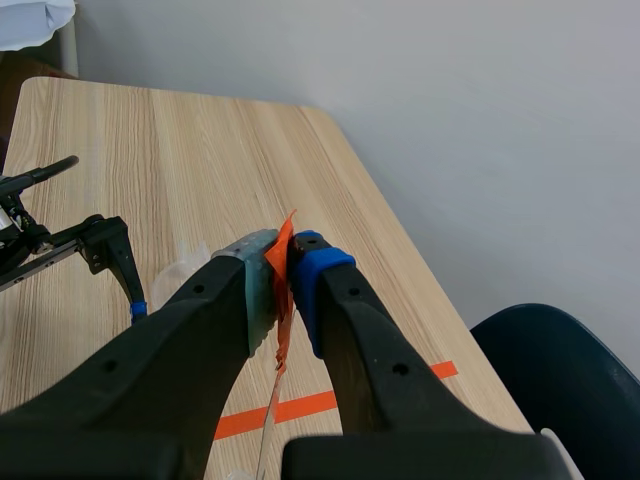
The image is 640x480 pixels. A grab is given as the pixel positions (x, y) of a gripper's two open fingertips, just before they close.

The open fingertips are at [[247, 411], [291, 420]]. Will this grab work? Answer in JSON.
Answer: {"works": true}

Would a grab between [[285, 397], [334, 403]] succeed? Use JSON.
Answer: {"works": false, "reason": "misses"}

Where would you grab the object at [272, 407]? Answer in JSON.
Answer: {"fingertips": [[254, 411], [284, 418]]}

